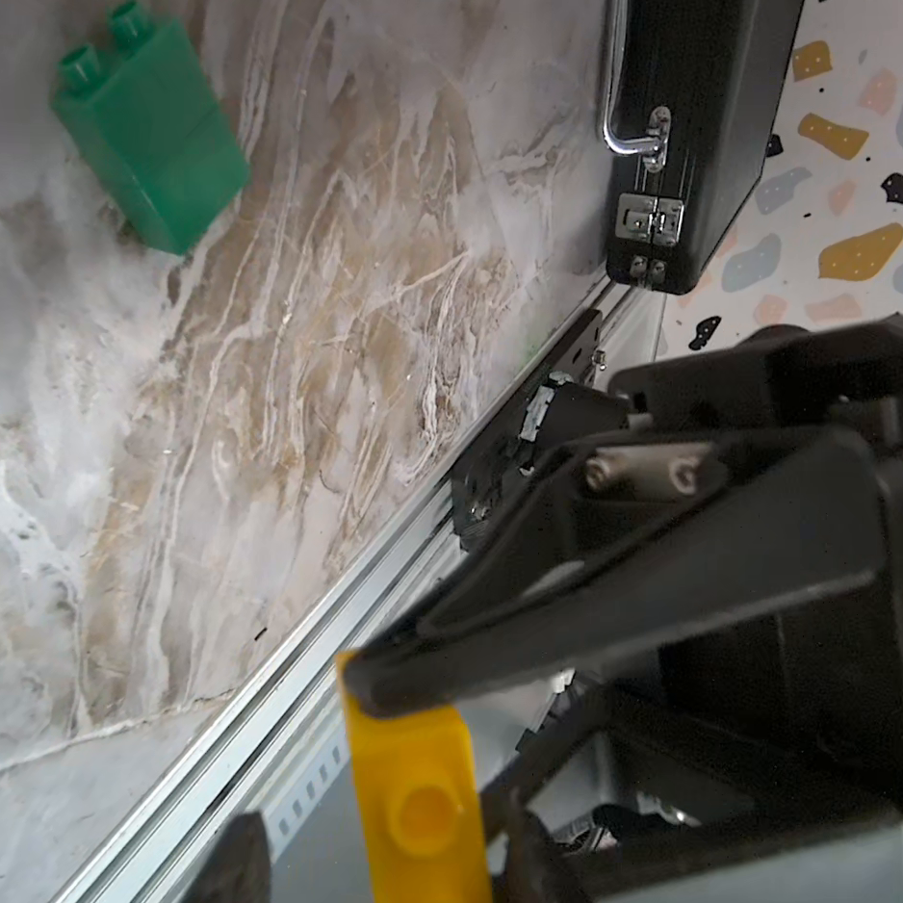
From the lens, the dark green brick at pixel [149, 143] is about 15 cm away.
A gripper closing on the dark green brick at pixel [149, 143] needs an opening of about 3 cm.
